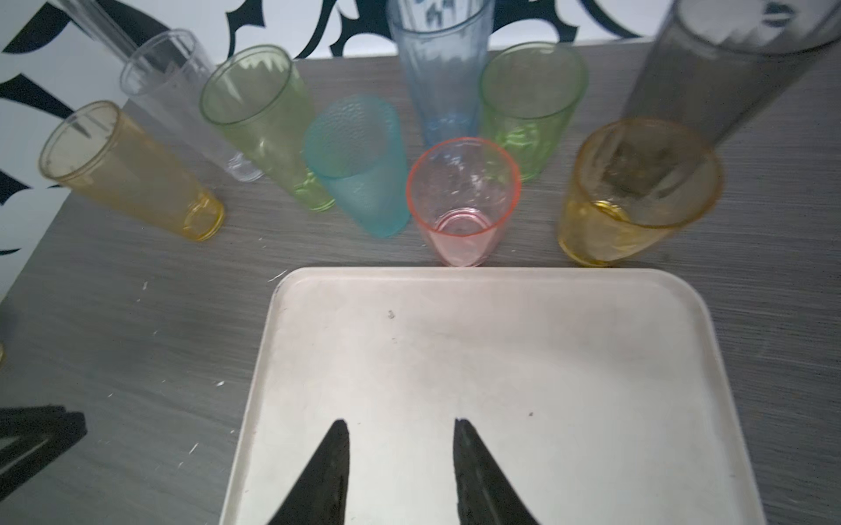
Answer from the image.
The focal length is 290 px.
sensor-to-tray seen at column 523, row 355 distance (meters): 0.253
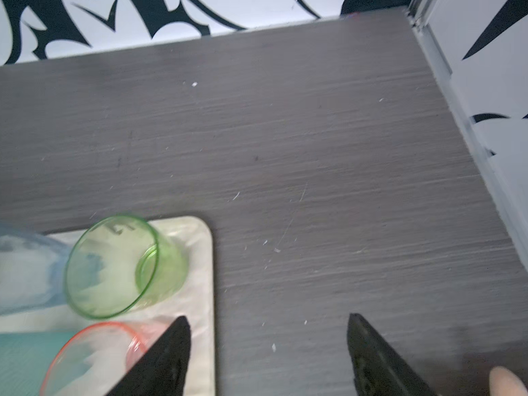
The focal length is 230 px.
sensor-to-tray seen at column 205, row 256 distance (meters): 0.291
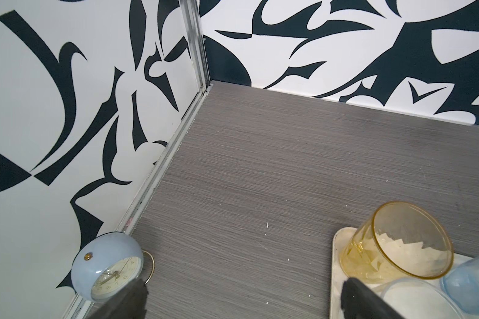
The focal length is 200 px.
sensor-to-blue alarm clock distance (meters): 0.272
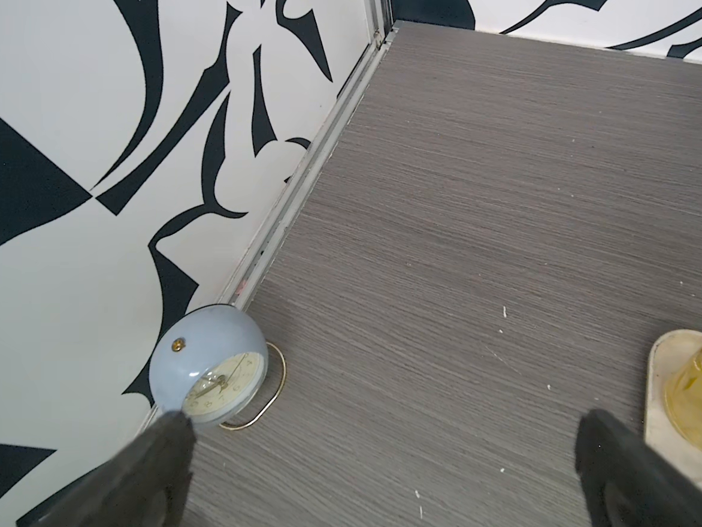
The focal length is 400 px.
sensor-to-small blue clock seen at column 208, row 382 distance (meters): 0.304
